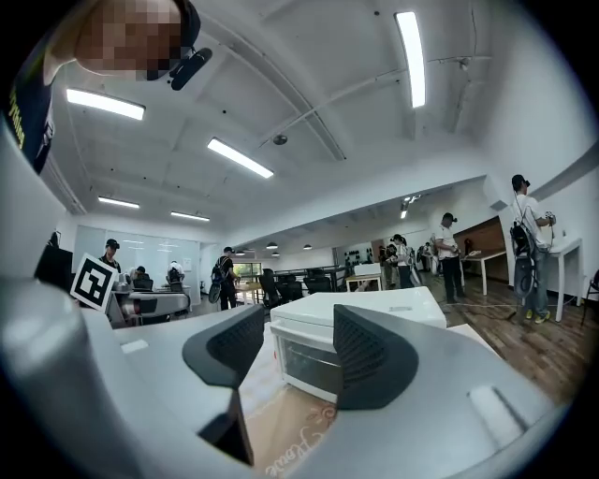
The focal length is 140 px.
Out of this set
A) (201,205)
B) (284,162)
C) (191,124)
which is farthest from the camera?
(201,205)

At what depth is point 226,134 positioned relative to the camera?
2.150 metres

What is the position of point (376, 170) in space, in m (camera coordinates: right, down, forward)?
(1.601, -1.360, 2.508)

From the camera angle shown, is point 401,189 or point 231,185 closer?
point 401,189

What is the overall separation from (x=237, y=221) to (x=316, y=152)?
3756 millimetres

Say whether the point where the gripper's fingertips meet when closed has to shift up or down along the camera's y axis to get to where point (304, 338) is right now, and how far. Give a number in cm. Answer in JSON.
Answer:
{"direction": "down", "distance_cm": 16.0}

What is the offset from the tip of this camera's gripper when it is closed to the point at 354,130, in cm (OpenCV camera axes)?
(107.0, -208.7, 209.5)

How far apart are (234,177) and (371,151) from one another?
342.8 centimetres

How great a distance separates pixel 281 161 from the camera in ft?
10.212

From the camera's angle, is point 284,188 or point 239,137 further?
point 284,188

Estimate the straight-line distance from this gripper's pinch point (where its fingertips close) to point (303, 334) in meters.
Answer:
0.223

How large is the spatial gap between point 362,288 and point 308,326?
490.8 cm

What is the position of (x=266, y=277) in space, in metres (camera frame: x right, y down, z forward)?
(-0.693, 0.871, 2.929)

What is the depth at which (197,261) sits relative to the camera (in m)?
4.614

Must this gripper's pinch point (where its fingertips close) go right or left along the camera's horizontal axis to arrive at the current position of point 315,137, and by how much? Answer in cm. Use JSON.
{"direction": "right", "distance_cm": 35.7}

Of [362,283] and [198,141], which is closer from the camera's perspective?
[198,141]

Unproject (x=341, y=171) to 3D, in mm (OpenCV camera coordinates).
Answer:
(968, -1485, 2950)

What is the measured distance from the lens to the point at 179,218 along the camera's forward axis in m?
4.250

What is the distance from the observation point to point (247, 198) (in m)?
4.676

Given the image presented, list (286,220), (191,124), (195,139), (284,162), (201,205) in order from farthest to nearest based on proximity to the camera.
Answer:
(201,205), (286,220), (284,162), (195,139), (191,124)

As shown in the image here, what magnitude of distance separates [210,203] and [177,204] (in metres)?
1.329

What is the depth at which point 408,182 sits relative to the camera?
2.142 meters

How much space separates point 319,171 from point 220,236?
461.6 cm

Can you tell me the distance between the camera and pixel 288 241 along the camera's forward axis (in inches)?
212.82

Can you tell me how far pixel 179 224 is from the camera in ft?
13.899

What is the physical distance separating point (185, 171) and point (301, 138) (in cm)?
299.3

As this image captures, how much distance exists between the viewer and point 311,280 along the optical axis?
2263 mm
